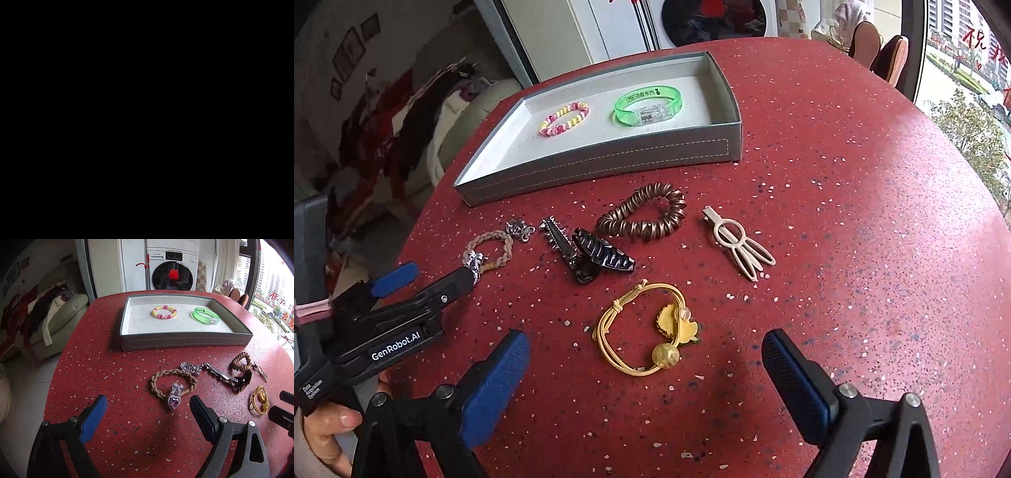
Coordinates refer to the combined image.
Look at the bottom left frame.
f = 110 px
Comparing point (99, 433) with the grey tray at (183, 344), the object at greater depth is the grey tray at (183, 344).
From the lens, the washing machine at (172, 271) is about 936 mm away.
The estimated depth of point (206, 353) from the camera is 185 mm.
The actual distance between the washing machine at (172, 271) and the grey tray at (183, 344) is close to 1282 mm.
